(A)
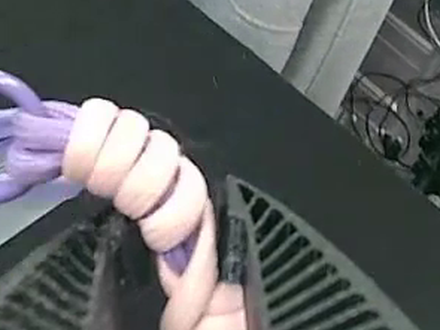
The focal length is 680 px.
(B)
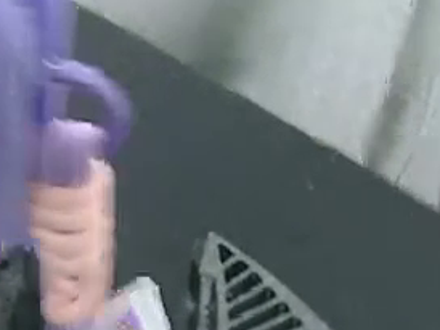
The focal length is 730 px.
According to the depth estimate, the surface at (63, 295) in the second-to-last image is 10.3 cm from the camera.
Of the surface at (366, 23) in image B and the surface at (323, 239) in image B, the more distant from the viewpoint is the surface at (366, 23) in image B.
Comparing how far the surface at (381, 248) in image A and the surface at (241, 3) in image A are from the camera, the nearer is the surface at (381, 248) in image A.
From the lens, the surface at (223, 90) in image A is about 43.3 cm away.
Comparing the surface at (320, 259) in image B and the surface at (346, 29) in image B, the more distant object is the surface at (346, 29) in image B.
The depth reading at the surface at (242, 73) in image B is 61.4 cm.
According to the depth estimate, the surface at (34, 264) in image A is 10.9 cm from the camera.
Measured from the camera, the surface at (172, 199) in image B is 35.7 cm away.
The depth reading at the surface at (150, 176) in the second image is 36.4 cm.
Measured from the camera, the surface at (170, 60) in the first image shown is 42.9 cm away.
